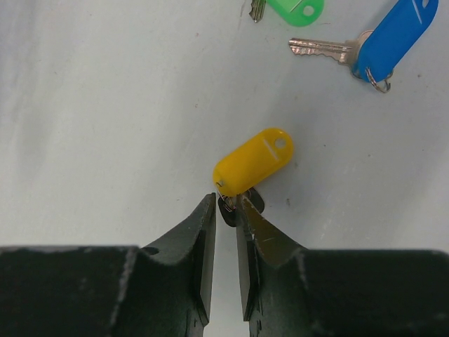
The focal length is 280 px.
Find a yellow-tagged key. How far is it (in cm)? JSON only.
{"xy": [267, 152], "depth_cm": 14.8}
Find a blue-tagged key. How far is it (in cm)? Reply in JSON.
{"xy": [372, 55], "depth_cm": 12.2}
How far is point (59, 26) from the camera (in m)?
0.182
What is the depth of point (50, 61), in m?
0.185
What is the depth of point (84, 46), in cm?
17.8
